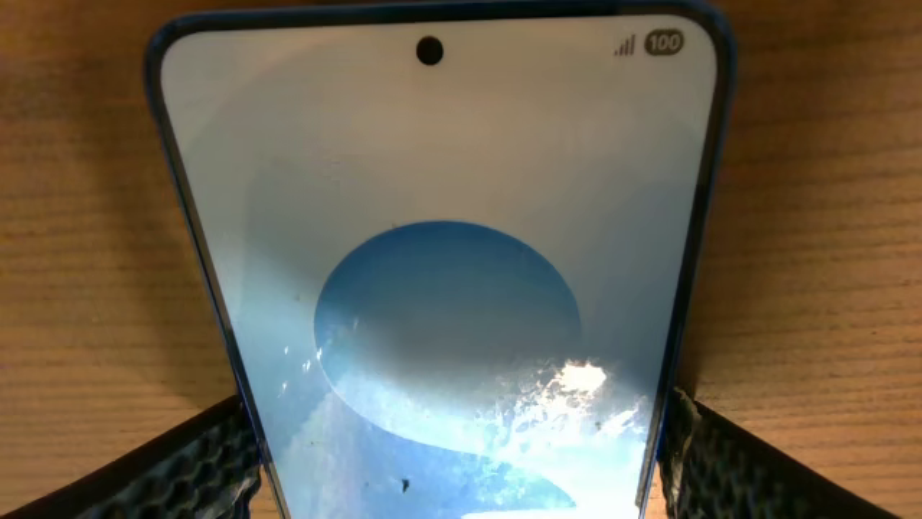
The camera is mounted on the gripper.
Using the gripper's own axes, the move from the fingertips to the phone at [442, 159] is 0.00 m left, 0.06 m up and 0.01 m back.
